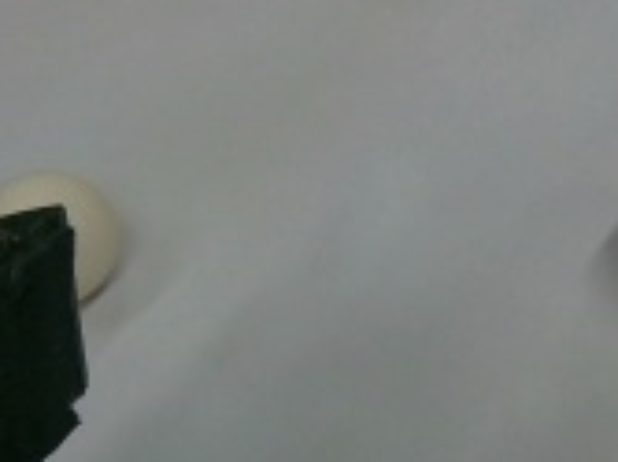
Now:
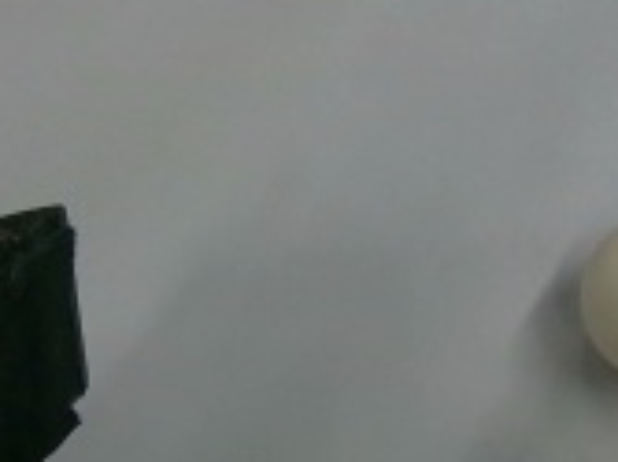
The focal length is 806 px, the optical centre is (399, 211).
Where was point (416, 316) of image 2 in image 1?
[507, 244]
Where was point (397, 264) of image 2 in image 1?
[492, 205]
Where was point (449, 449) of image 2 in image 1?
[533, 343]
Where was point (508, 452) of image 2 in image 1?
[582, 349]
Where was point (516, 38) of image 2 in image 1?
[594, 40]
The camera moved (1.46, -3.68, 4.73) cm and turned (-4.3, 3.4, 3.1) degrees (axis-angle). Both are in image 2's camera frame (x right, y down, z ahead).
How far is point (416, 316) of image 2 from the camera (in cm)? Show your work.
Same point in image 1: (507, 244)
Lens distortion: small
Without the rotation = (507, 244) rotated by (4.3, -3.4, -3.1) degrees = (459, 179)
Shift in y = 179 - 316 = -137 px
Pixels from centre = 179 - 211 = -32 px
Depth = (focal length × move down - pixels from centre × move ahead) / shift = (806 × (-3.68) - (-32) × 4.73) / (-137) = (-2966.08 - (-151.36)) / (-137) = -2814.72 / (-137) = 20.5 cm
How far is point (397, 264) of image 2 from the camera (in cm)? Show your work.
Same point in image 1: (492, 205)
Lens distortion: small
Without the rotation = (492, 205) rotated by (4.3, -3.4, -3.1) degrees = (442, 141)
Shift in y = 141 - 264 = -123 px
Pixels from centre = 141 - 211 = -70 px
Depth = (focal length × move down - pixels from centre × move ahead) / shift = (806 × (-3.68) - (-70) × 4.73) / (-123) = (-2966.08 - (-331.1)) / (-123) = -2634.98 / (-123) = 21.4 cm
